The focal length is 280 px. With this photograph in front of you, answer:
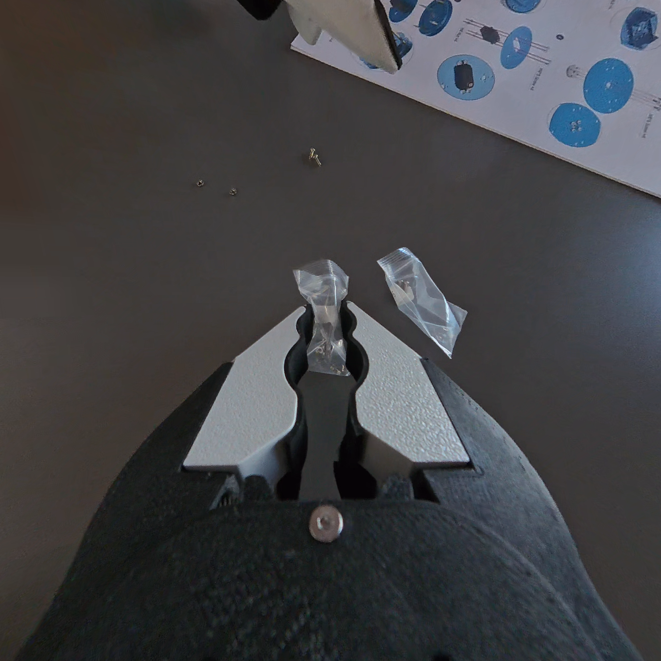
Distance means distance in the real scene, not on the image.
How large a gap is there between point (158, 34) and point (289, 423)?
0.967ft

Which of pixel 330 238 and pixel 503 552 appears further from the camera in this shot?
pixel 330 238

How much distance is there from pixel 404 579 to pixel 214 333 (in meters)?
0.141

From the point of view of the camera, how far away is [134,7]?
20.7 centimetres

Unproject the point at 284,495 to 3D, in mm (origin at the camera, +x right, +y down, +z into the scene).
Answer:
(-23, 82, 138)

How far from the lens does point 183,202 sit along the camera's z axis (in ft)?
0.570

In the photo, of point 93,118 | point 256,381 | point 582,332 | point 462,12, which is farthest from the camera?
point 462,12

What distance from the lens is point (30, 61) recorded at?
195 millimetres

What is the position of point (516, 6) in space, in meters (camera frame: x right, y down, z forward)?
(0.140, -0.244, 0.209)

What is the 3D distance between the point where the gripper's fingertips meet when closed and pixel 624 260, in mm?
182

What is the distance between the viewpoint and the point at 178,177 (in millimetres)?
177

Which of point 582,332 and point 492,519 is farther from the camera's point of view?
point 582,332

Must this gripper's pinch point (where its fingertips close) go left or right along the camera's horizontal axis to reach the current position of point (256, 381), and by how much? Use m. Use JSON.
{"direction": "left", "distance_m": 0.022}

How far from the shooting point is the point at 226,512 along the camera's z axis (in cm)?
5.2

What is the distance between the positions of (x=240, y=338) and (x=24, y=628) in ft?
0.525

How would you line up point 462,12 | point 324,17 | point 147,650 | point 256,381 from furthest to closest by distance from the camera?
1. point 462,12
2. point 324,17
3. point 256,381
4. point 147,650

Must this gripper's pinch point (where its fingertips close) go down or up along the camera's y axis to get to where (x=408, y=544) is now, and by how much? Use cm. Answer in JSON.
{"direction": "down", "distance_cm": 5.0}

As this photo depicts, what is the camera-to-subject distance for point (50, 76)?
0.633ft

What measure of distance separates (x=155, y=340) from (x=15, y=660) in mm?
134

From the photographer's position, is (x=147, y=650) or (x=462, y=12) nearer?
(x=147, y=650)

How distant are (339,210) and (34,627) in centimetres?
25.6

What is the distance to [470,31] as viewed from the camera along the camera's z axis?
20.4cm

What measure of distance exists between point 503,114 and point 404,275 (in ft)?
0.458

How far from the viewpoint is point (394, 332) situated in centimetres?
15.7

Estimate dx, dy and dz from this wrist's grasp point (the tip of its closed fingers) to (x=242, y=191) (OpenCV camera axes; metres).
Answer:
(-0.054, -0.075, 0.022)

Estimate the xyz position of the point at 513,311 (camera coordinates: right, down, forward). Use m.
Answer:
(0.106, -0.011, 0.160)

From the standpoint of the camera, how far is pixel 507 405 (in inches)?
5.86
